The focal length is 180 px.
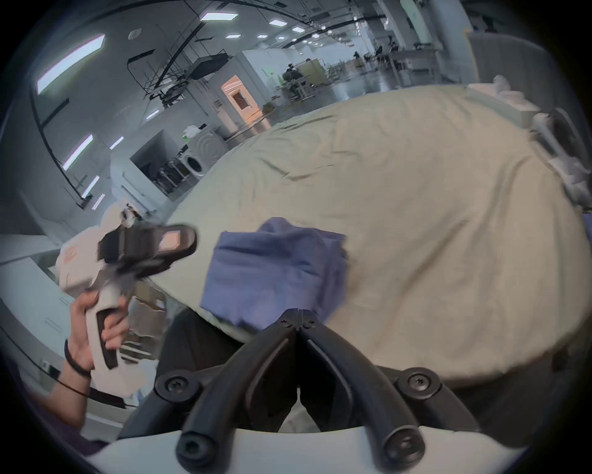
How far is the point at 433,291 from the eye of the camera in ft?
0.482

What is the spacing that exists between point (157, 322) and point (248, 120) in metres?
7.878

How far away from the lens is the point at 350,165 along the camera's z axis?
1.149ft

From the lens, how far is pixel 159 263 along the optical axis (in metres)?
0.144

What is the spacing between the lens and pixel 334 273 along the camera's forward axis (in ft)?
0.687

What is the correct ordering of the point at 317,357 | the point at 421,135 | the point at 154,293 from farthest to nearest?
the point at 154,293, the point at 421,135, the point at 317,357

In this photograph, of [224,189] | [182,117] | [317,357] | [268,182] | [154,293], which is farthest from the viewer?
[182,117]

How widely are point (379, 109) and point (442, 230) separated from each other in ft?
1.898

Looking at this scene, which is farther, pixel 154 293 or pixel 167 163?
pixel 167 163

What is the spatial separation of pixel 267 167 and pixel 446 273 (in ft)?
1.829

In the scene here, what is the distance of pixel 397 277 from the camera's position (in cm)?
17.9

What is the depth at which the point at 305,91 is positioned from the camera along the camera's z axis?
4351 mm

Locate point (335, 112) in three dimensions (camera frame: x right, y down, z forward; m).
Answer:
(0.181, -0.572, 0.659)

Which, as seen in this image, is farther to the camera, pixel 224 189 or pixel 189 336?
pixel 224 189

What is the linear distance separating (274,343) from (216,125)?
8459mm

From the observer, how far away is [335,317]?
188 millimetres

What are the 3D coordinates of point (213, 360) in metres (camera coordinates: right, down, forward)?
(-0.152, 0.226, 0.248)

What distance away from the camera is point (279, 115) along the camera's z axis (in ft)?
14.197

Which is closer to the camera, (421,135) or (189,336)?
(189,336)

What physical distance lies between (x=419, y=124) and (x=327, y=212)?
38.5 centimetres

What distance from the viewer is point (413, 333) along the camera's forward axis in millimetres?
134

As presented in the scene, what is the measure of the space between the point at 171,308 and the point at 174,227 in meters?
1.603

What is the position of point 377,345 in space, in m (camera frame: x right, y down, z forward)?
(0.084, 0.112, 0.146)
